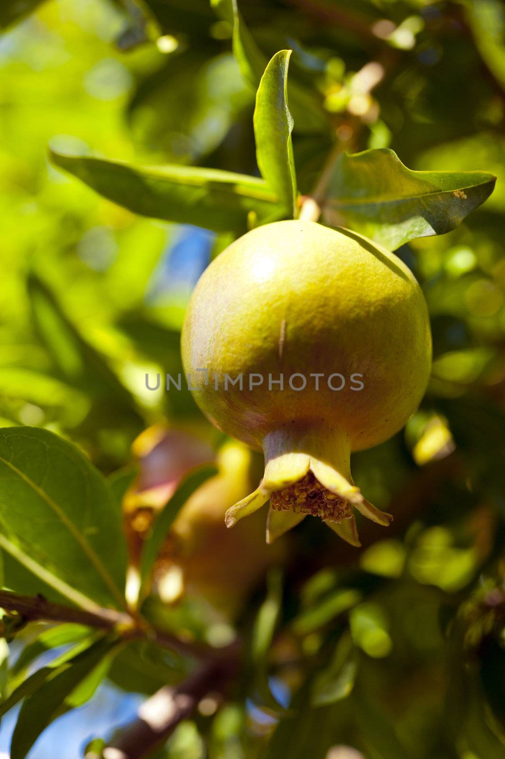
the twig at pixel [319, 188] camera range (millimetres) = 329
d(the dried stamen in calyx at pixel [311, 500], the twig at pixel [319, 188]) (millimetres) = 97
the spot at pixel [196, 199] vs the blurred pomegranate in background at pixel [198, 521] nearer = spot at pixel [196, 199]
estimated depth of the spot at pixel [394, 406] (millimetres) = 279
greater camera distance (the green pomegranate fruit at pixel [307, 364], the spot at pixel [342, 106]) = spot at pixel [342, 106]
